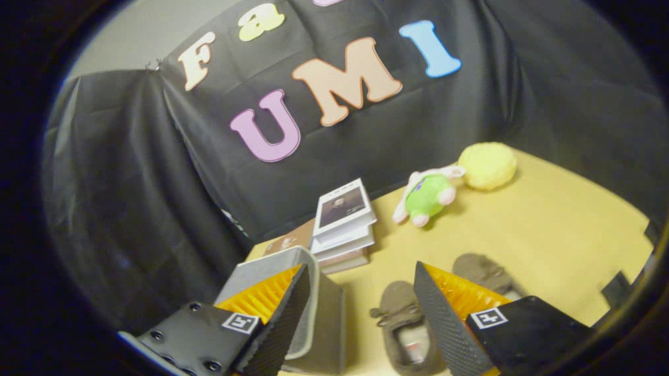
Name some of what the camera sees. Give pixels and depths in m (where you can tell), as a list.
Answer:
- brown flat book (289, 240): 0.729 m
- grey fabric storage box (319, 307)
- black cloth wall (135, 202)
- round fluffy yellow ball (488, 166): 0.466 m

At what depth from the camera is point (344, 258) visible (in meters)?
0.516

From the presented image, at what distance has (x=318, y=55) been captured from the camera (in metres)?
0.758

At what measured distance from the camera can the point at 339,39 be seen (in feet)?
2.328

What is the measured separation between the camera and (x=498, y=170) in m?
0.439

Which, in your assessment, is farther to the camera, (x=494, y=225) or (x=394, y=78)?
(x=394, y=78)

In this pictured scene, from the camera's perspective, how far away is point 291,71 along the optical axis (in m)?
0.803

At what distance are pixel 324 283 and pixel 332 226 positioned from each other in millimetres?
196

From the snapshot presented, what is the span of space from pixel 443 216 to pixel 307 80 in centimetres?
79.4

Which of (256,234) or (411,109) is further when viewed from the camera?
(256,234)

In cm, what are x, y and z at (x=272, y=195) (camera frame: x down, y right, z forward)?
(4.6, -31.4, 105.6)

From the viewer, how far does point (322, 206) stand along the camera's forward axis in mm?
748

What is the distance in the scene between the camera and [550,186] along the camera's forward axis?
0.338 m

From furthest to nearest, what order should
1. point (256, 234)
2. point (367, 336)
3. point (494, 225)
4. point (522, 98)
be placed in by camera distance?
point (256, 234) > point (522, 98) > point (494, 225) > point (367, 336)

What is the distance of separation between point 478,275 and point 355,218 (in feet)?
1.143

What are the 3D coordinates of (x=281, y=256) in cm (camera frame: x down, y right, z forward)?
(15.5, -10.8, 40.6)

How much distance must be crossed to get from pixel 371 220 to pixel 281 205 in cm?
63.3

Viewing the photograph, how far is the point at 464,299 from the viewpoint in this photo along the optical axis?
3.17 inches
